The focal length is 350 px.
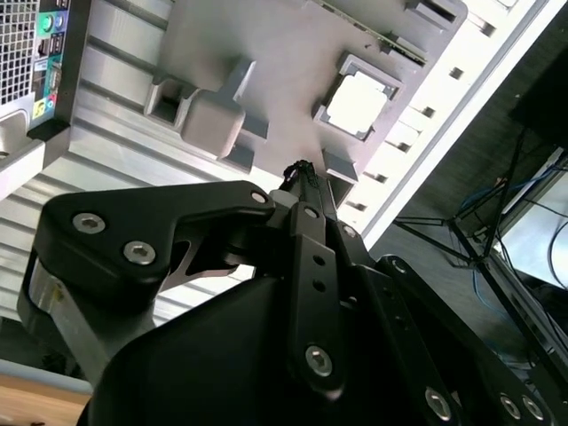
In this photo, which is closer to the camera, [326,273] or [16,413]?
[326,273]

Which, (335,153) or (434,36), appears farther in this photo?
(335,153)

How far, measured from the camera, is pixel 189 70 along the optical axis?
12.15 inches

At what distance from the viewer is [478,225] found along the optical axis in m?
1.331

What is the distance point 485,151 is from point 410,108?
3.626ft

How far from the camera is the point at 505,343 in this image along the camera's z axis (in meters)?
1.813

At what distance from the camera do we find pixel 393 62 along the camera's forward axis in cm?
30.1

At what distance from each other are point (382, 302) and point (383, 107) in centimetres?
27.0

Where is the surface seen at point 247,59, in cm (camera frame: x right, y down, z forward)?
(-3.1, -13.1, 30.3)

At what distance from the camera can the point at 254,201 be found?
11.3 cm

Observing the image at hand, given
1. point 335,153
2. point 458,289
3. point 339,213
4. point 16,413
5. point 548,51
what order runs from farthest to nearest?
point 458,289 → point 548,51 → point 16,413 → point 339,213 → point 335,153

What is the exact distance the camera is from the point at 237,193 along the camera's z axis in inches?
4.43

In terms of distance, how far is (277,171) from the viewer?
0.361 metres

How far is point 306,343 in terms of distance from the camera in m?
0.068

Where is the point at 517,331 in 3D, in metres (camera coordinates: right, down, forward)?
(1.194, 0.616, 1.766)

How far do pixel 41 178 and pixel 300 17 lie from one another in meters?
0.312

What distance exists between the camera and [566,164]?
3.425 ft

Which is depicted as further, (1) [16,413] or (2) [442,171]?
(2) [442,171]

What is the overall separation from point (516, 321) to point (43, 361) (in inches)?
79.27

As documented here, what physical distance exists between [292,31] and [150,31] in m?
0.121

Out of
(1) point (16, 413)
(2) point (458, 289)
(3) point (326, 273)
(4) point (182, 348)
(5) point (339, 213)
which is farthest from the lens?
(2) point (458, 289)

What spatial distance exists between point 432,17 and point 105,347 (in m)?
0.301

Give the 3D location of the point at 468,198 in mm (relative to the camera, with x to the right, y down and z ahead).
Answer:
(711, -46, 1342)
